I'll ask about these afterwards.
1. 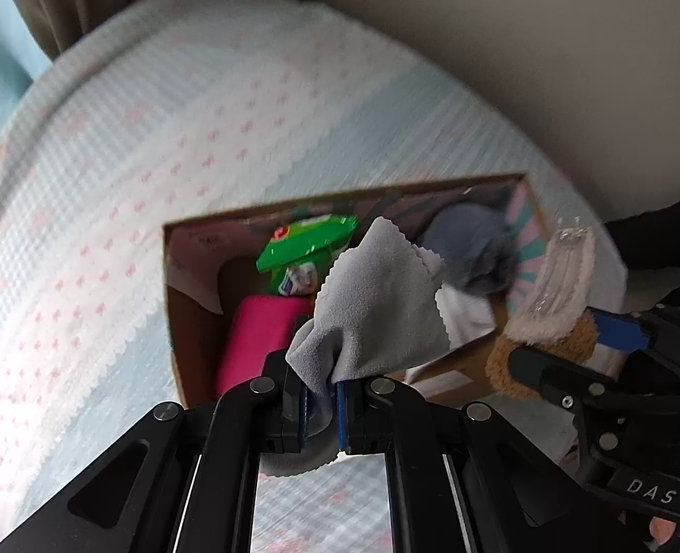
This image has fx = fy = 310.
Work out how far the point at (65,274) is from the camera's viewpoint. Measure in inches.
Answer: 10.9 inches
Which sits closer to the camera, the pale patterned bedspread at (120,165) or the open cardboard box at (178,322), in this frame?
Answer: The open cardboard box
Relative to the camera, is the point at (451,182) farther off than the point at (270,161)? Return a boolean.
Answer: False
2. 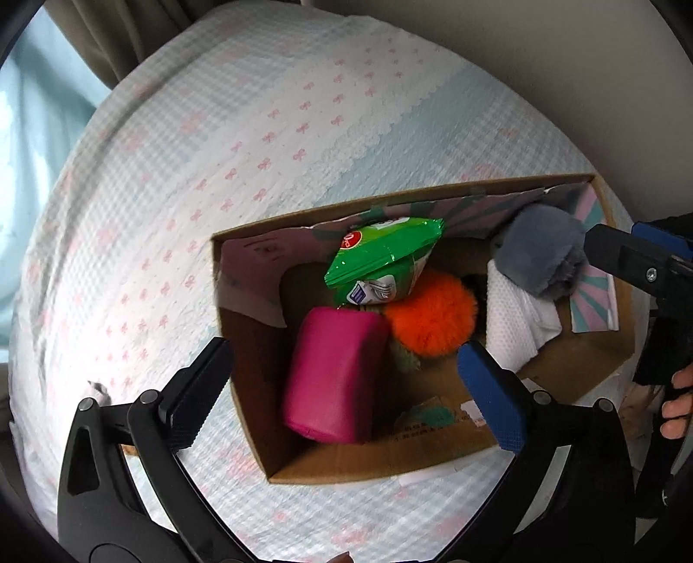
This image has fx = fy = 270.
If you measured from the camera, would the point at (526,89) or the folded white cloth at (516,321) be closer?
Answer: The folded white cloth at (516,321)
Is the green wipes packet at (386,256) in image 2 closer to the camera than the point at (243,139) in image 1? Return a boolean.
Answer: True
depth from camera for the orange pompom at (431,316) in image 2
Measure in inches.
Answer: 7.2 inches
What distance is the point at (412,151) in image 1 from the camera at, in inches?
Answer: 13.6 inches
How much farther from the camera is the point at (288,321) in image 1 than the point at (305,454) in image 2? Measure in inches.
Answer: 3.0 inches
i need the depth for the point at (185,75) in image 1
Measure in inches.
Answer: 13.3 inches
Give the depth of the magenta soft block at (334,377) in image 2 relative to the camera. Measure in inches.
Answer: 6.6 inches
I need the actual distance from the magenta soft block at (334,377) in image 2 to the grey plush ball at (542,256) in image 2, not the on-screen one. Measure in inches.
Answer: 7.0 inches
